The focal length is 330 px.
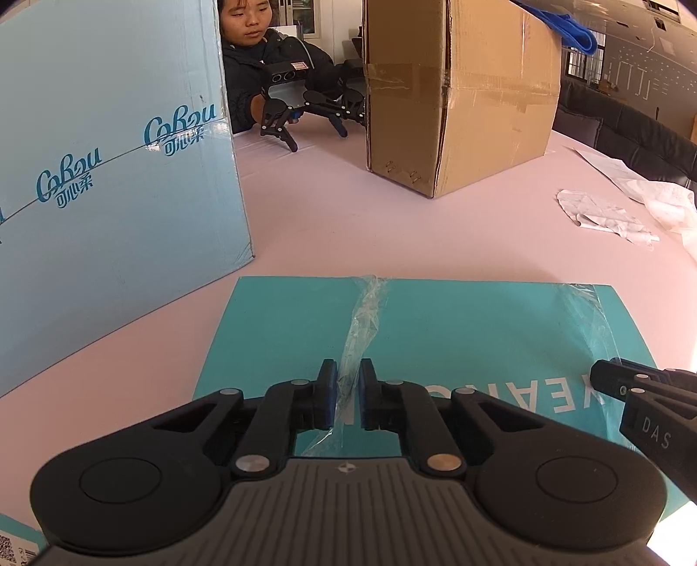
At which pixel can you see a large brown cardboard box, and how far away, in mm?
[458,92], 284 mm

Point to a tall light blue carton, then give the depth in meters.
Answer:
(109, 183), 0.166 meters

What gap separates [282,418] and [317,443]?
0.067 m

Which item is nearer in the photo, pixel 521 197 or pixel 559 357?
pixel 559 357

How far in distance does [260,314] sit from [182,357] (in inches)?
2.92

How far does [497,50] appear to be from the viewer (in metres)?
0.283

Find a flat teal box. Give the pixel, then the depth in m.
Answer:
[458, 340], 0.181 m

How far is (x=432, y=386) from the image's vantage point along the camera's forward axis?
16.0 centimetres

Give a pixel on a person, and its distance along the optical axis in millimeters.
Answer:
(262,57), 678 millimeters

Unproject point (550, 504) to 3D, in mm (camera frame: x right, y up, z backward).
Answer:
(37, -39, -41)

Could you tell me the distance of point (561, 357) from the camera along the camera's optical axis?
6.53 inches

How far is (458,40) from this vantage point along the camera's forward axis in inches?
9.51

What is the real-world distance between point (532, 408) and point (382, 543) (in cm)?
14.2

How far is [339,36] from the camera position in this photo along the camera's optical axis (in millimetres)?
2956

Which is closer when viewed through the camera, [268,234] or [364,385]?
[364,385]

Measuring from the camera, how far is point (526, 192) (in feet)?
1.313

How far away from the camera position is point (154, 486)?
4.6cm

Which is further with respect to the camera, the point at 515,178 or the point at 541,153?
the point at 541,153

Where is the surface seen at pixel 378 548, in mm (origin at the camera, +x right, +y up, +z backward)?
(5, -40, -39)

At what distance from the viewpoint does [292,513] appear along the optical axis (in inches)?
1.81

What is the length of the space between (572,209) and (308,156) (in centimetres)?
41.4
